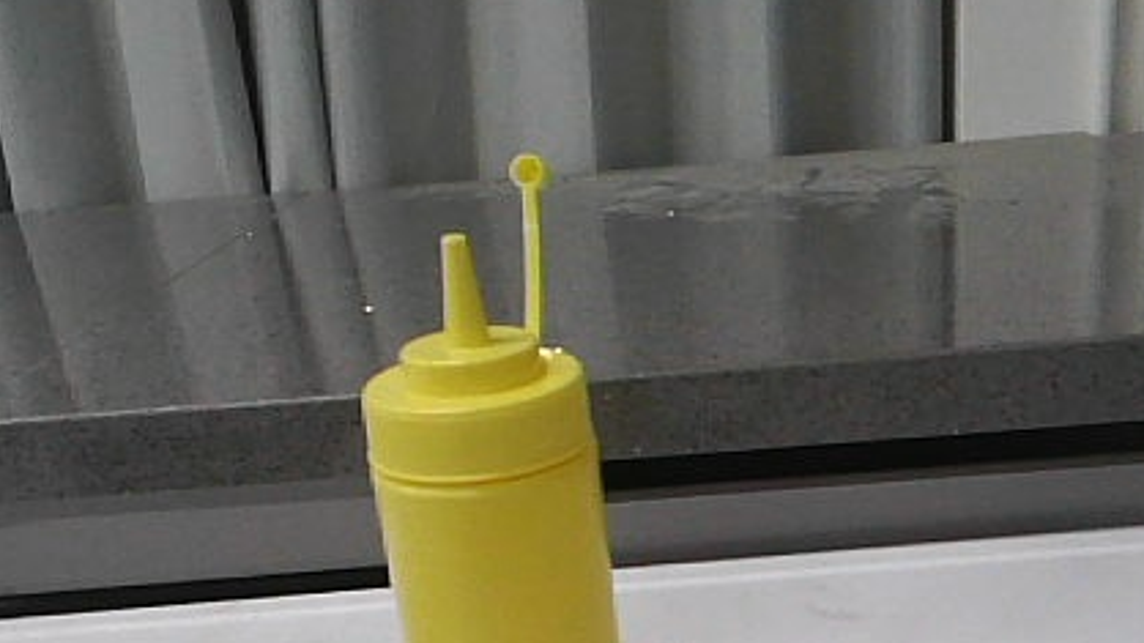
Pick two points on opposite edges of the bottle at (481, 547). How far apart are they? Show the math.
True size ≈ 5.9 cm
Edges: (390, 563), (603, 526)
Apparent size = √((603 − 390)² + (563 − 526)²) = 216 px
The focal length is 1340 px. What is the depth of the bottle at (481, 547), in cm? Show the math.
Distance from the camera = focal length × true size ÷ apparent size = 1340 × 5.9 ÷ 216 = 36.6 cm
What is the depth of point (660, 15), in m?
1.14
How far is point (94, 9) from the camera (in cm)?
111.0
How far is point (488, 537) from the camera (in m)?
0.35
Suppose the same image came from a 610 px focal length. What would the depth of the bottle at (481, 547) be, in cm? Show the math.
Distance from the camera = focal length × true size ÷ apparent size = 610 × 5.9 ÷ 216 = 16.7 cm
